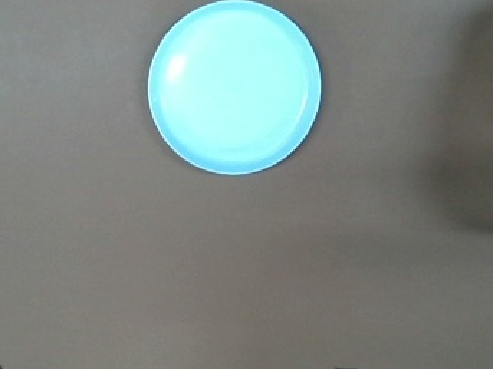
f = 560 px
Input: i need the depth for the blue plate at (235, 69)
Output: About 60.6 cm.
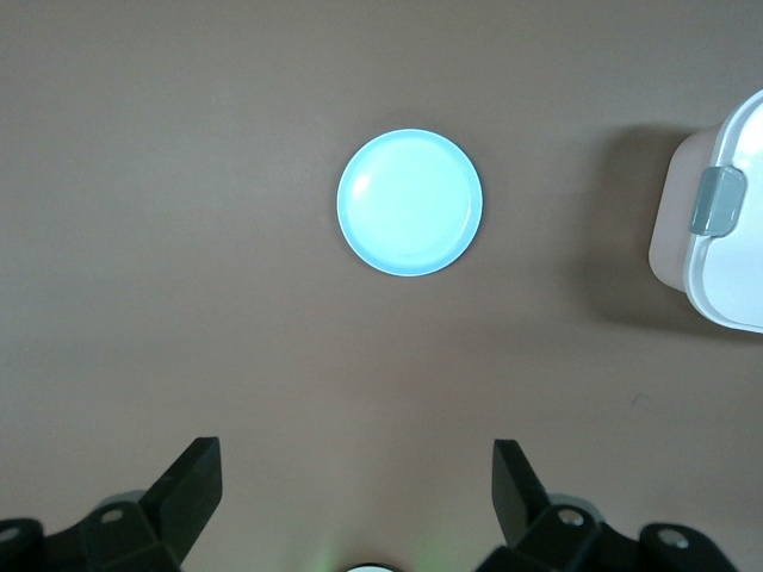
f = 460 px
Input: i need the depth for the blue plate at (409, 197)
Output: About 60.0 cm.
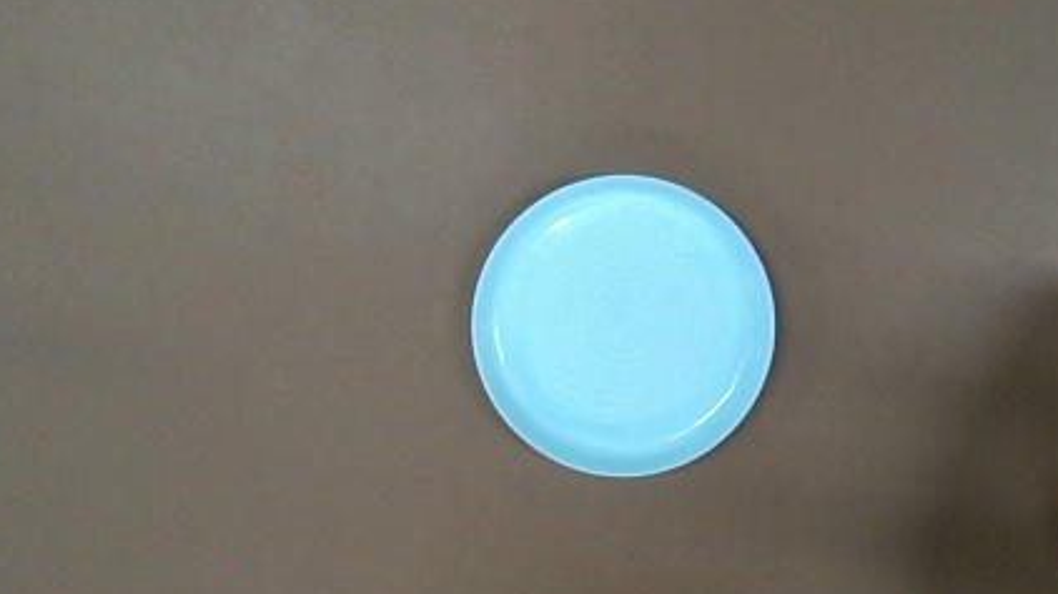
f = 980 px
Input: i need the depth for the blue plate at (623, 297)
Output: About 60.3 cm.
